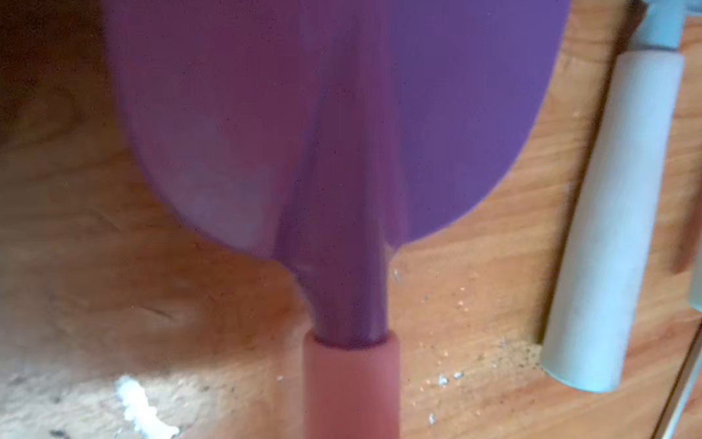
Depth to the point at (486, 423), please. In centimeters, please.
Around 16.6 centimeters.

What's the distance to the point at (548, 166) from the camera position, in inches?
Around 5.6 inches.

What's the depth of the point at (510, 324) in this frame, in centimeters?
Around 15.6 centimeters.

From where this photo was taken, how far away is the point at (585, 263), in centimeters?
Around 14.6 centimeters.

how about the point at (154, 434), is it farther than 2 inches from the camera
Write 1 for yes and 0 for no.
1

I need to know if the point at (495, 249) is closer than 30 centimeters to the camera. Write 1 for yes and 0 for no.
1

